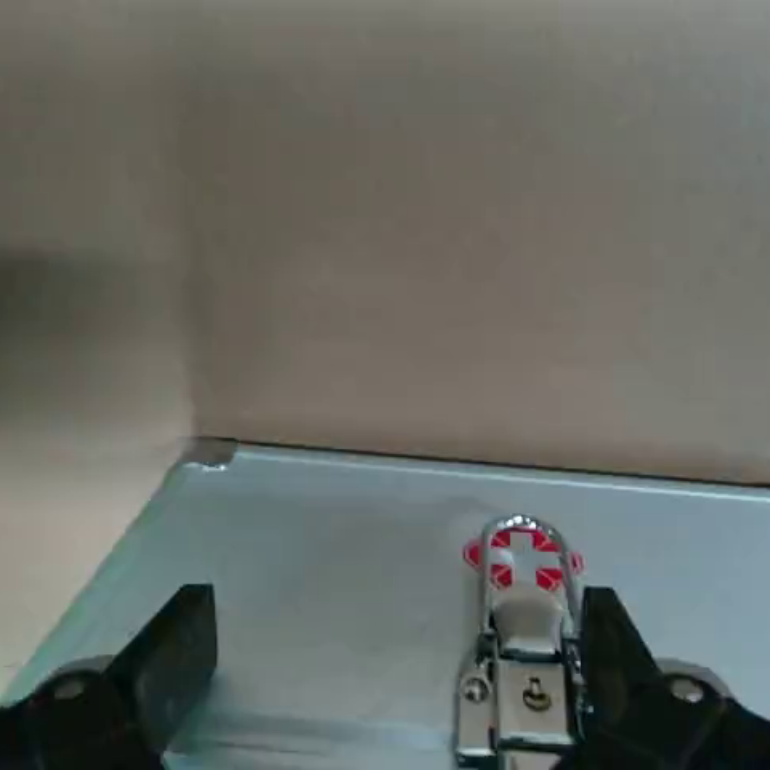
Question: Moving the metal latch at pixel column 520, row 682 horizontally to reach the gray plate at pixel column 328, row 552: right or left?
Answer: Left.

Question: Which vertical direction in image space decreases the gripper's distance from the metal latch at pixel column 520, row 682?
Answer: Down.

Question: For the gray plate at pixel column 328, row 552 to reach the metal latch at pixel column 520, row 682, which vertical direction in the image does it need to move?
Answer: Down.

